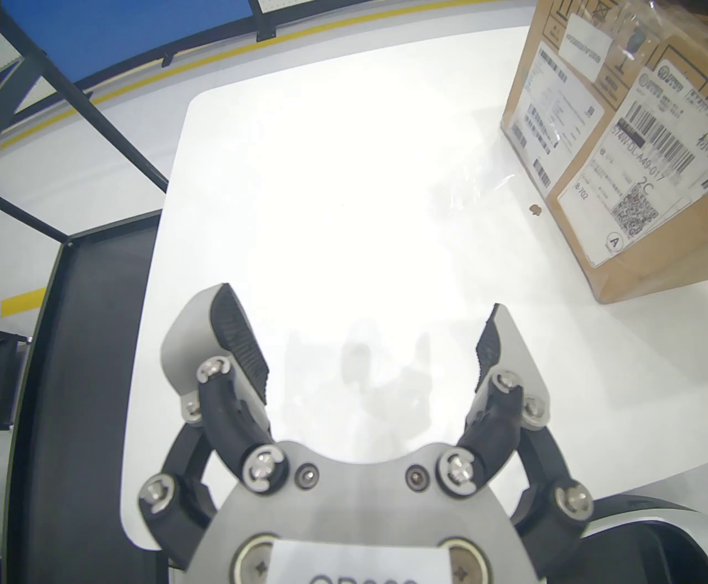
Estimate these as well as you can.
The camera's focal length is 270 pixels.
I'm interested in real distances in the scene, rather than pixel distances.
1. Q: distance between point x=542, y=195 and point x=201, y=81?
about 213.7 cm
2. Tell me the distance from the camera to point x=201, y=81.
about 155.8 cm
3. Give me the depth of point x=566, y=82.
about 19.4 cm
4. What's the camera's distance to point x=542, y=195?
about 25.9 cm
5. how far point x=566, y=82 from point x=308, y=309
about 28.7 cm
